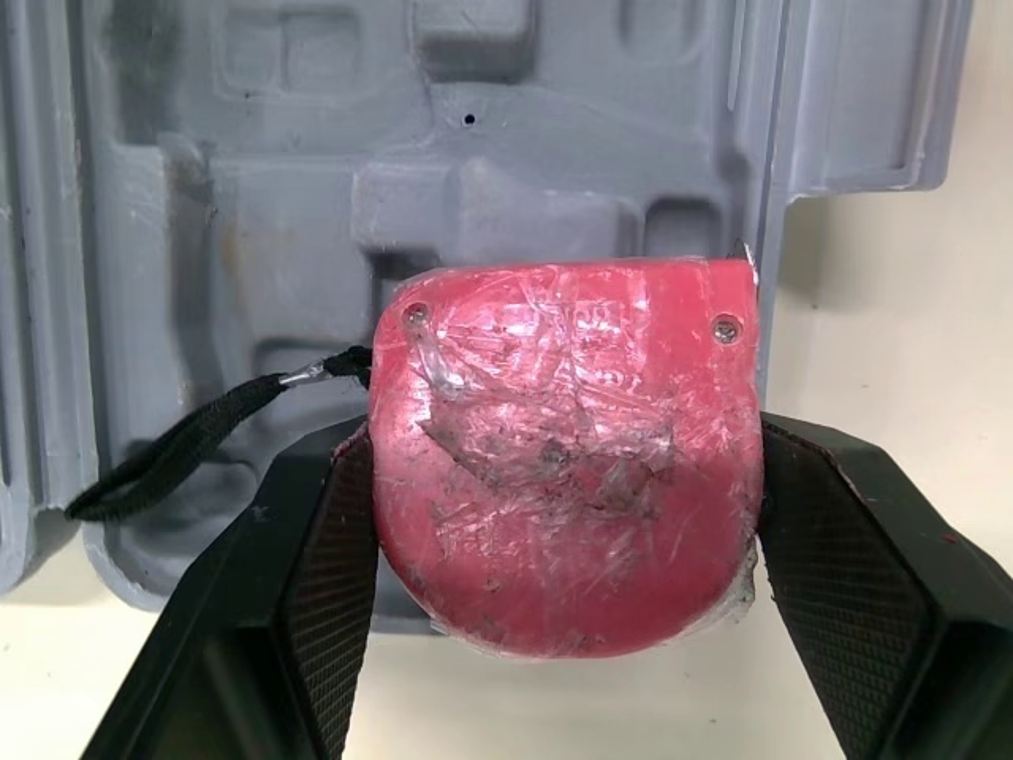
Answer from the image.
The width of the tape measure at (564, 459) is 5.4 centimetres.
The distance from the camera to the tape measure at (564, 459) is 8.4 centimetres.
